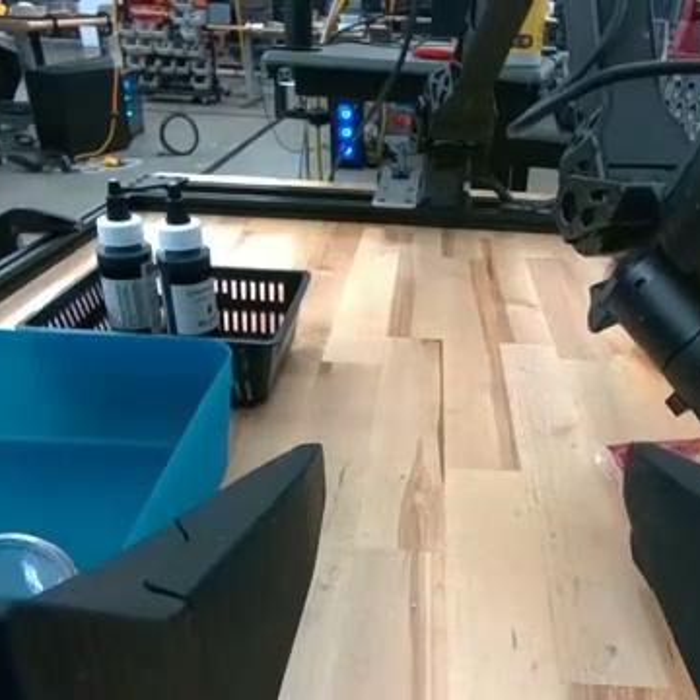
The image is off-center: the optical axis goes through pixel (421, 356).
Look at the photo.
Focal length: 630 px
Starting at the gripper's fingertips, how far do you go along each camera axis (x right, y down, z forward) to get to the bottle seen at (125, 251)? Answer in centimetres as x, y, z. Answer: (-19.9, -8.6, 29.1)
